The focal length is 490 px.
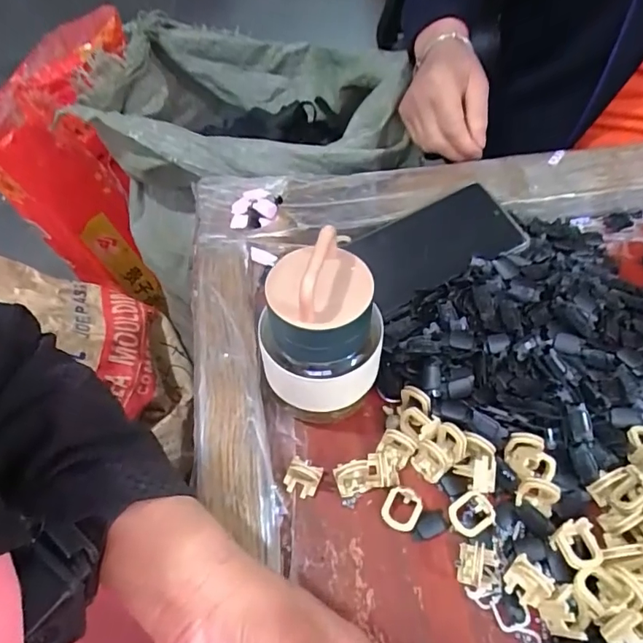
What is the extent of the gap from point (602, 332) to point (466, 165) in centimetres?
19.2

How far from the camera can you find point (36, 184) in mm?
697

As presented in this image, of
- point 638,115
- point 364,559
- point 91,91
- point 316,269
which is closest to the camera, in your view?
point 316,269

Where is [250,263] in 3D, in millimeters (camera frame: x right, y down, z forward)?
(-60, -49, 419)

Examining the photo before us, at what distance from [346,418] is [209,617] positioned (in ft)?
0.530

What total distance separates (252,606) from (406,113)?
46.7cm

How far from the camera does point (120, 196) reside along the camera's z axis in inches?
32.70

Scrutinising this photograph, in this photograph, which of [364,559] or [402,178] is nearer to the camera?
[364,559]

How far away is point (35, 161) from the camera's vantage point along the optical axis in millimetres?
694

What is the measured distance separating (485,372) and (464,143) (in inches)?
9.17

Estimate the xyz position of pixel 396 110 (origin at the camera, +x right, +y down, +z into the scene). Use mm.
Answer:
(79, -220, 514)

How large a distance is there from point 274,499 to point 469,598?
0.124m

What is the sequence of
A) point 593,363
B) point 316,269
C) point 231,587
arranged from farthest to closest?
point 593,363 → point 316,269 → point 231,587

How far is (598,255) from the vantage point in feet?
1.372

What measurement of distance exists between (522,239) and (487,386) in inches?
5.18

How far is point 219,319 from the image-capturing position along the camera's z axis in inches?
14.67

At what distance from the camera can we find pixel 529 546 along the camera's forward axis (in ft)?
0.946

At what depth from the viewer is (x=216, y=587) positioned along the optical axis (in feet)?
0.676

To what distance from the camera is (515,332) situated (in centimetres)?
34.2

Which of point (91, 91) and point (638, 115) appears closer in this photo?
point (638, 115)

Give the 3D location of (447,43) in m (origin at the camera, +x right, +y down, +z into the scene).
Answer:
(0.122, -0.269, 0.477)

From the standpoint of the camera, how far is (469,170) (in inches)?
17.53

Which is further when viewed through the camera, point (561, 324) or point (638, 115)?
point (638, 115)
